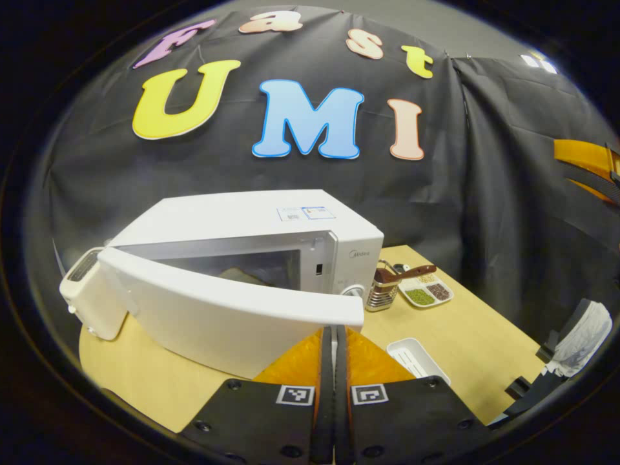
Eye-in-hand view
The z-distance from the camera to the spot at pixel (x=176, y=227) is 0.288 meters.
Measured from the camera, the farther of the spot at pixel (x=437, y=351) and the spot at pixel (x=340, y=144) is the spot at pixel (x=340, y=144).
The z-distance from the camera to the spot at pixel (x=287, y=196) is 0.483 meters.
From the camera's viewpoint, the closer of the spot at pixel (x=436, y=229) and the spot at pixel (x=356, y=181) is the spot at pixel (x=356, y=181).
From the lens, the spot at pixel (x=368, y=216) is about 0.780 meters away.
